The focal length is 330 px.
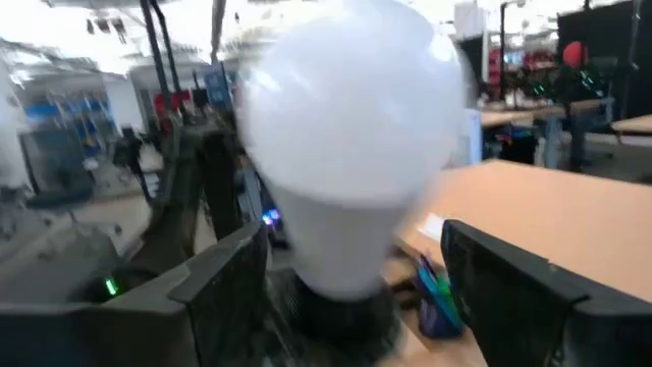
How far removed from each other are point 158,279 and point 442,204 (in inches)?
38.00

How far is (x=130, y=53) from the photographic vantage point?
396.6 centimetres

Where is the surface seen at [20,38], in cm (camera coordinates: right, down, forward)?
(-329.3, -159.2, 356.1)

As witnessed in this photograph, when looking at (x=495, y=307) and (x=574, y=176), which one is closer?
(x=495, y=307)

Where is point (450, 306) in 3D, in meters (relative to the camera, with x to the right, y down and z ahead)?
(0.211, 0.204, 0.555)

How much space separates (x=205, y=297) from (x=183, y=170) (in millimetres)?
326

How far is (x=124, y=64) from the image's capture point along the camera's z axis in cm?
396.3

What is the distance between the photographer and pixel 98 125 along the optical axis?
374.8 cm

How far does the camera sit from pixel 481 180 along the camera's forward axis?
1.11 meters

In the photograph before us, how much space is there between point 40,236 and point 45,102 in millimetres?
1474

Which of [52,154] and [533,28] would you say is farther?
[533,28]

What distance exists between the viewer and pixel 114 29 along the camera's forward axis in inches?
151.55

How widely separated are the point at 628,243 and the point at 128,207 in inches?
164.51

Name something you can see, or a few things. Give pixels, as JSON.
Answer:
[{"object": "lightbulb", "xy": [346, 134]}]

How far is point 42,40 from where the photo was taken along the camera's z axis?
143.41 inches

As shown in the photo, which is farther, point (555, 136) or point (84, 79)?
point (84, 79)

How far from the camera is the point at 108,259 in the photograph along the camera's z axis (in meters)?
0.22

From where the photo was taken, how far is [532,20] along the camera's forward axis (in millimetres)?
3456
